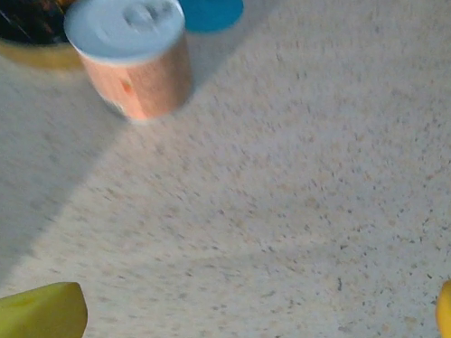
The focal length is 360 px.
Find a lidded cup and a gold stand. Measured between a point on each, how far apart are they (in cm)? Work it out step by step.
Lidded cup: at (132, 50), depth ~ 21.8 cm
Gold stand: at (19, 13), depth ~ 28.8 cm
Offset in the image plane ~ 13.0 cm
Depth offset = 28.8 - 21.8 = 7.0 cm
Straight-line distance = sqrt(offset in the image plane**2 + depth offset**2) = sqrt(13.0**2 + 7.0**2) = 14.8 cm
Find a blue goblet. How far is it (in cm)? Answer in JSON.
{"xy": [207, 4], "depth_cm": 32.7}
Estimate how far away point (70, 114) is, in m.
0.266
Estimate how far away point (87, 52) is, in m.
0.214
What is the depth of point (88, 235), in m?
0.222
